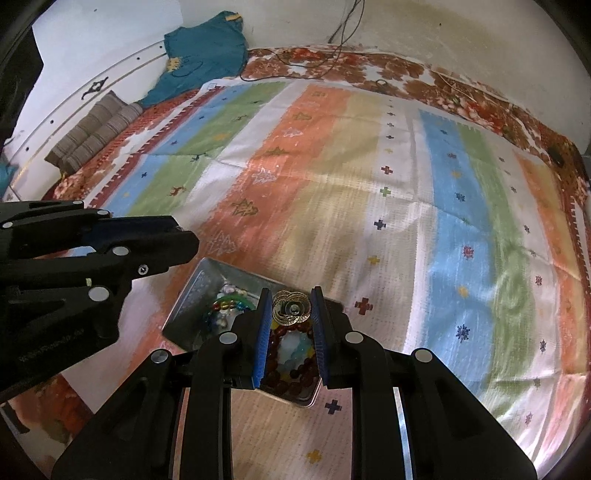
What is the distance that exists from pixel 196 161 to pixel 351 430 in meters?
0.471

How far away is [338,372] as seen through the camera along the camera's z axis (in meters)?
0.066

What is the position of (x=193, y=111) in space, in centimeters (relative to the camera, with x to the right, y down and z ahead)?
(-29.5, -37.7, 53.5)

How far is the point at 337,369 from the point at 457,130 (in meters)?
0.647

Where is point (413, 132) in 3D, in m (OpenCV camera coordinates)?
(0.260, -0.240, 0.409)

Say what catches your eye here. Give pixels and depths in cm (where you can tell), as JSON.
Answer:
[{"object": "gold earring", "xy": [291, 312], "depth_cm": 11.8}, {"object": "dark red bead bracelet", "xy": [292, 373]}]

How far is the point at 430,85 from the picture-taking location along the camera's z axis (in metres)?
0.532

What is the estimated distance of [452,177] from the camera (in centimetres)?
33.4

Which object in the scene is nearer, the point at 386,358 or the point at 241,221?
the point at 386,358

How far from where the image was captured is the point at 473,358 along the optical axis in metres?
0.182

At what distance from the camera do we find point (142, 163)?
1.373 ft

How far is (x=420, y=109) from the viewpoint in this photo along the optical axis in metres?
0.482

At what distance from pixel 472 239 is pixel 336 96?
476 mm

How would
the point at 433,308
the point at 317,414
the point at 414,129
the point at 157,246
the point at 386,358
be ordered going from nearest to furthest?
the point at 386,358
the point at 157,246
the point at 317,414
the point at 433,308
the point at 414,129

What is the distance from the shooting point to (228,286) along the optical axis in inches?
9.84

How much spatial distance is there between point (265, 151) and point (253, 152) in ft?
0.068

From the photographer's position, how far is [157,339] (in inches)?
8.52

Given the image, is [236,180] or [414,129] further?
[414,129]
